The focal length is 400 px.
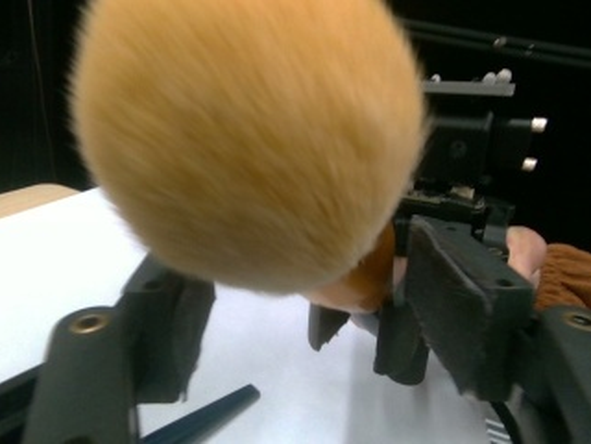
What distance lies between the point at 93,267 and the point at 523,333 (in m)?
0.374

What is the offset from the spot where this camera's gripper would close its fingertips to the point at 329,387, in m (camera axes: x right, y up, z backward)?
(0.022, -0.114, -0.182)

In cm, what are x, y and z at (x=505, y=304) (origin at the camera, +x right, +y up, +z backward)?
(4.4, -1.7, -8.6)

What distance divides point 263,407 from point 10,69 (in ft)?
4.186

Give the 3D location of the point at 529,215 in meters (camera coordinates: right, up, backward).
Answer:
(0.587, 0.016, -1.043)

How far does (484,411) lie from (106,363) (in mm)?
326

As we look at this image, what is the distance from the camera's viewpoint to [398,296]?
0.336ft

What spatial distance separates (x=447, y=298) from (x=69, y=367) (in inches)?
3.33

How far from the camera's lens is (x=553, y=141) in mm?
968

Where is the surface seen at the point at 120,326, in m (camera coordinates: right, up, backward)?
(-0.034, -0.020, -0.076)

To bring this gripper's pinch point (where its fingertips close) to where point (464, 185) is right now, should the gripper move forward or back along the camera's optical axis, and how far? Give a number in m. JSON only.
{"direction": "forward", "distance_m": 0.084}

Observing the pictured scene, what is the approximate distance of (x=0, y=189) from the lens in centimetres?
120.2

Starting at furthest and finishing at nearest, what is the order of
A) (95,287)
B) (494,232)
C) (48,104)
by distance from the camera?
1. (48,104)
2. (95,287)
3. (494,232)

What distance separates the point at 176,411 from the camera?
9.64 inches

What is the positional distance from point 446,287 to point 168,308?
6.7 cm

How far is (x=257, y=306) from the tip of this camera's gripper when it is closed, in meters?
0.271

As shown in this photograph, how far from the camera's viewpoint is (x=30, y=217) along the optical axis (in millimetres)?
436

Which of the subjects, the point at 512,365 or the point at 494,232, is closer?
the point at 512,365

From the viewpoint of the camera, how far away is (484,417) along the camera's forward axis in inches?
12.07

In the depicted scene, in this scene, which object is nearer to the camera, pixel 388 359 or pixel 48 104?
pixel 388 359

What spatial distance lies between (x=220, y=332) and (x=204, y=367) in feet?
0.141

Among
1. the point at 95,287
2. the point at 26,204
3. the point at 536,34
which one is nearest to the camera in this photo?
the point at 95,287

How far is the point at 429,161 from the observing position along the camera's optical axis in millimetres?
202

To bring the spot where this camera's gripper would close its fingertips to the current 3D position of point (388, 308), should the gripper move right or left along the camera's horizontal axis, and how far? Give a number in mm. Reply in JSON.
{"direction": "right", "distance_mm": 20}

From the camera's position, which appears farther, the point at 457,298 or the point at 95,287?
the point at 95,287

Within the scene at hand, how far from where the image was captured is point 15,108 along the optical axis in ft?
3.739

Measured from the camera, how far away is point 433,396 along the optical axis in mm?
313
